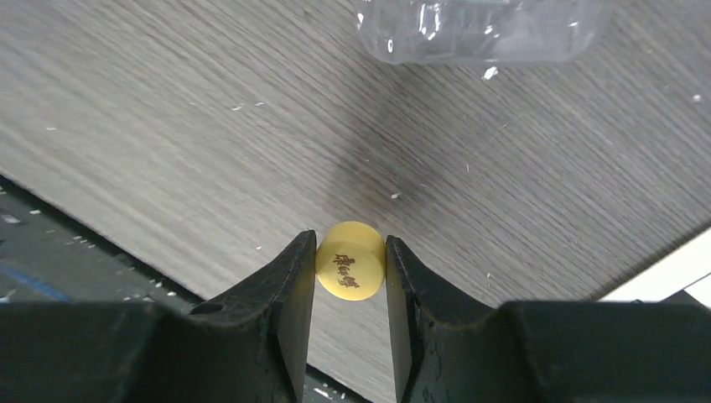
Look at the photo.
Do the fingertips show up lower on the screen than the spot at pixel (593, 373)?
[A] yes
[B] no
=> B
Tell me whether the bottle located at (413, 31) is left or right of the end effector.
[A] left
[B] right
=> B
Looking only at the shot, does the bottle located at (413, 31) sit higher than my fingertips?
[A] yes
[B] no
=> A
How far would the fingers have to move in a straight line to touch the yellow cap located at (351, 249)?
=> 1.1 centimetres
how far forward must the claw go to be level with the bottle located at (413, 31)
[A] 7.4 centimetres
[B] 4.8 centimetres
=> B
